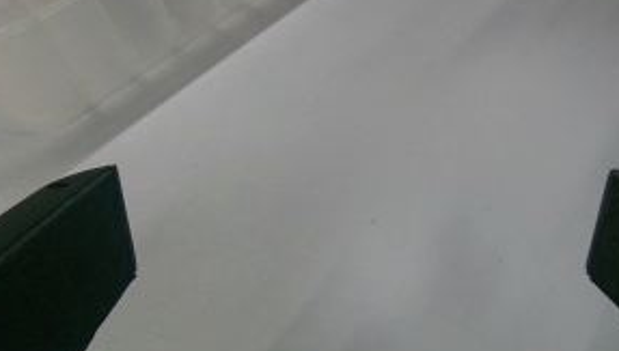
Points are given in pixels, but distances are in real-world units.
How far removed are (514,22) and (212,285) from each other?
0.19 meters

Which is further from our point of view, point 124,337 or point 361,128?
point 361,128

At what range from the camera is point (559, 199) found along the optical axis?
163mm

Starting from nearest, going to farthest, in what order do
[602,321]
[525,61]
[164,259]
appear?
[602,321] → [164,259] → [525,61]

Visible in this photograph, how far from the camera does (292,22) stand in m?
0.25

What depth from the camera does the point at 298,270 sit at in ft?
0.51

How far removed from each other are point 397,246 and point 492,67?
105mm

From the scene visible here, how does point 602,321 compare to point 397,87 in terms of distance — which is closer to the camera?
point 602,321

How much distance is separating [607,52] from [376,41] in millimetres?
106

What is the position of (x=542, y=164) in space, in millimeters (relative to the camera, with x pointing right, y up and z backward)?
(88, 4, -174)

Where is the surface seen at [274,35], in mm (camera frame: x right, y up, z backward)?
(-17, 71, -241)

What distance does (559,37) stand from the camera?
0.724ft

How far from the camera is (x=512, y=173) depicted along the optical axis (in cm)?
17.2

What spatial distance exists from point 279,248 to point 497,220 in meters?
0.08

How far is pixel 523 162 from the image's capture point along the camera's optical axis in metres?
0.17

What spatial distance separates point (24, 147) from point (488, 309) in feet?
0.64

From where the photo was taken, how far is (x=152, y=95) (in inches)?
8.62

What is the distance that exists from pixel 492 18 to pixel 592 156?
0.10 m

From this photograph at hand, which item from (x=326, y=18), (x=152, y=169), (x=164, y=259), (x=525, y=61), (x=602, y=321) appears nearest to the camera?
(x=602, y=321)

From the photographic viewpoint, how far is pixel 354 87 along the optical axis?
0.21 meters

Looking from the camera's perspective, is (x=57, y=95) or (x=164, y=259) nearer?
(x=164, y=259)

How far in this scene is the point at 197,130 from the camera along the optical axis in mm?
202

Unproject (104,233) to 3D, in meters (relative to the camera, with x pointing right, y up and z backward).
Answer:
(-0.033, -0.009, -0.076)
